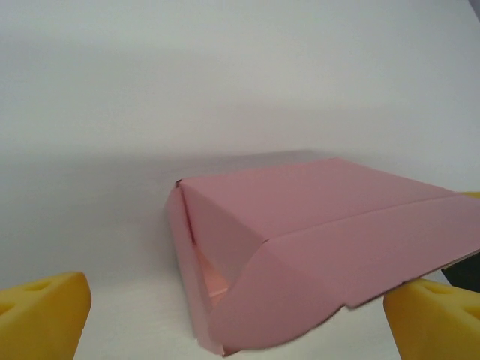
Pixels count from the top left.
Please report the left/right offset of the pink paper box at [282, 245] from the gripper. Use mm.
right 14

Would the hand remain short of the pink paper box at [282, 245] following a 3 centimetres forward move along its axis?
No.

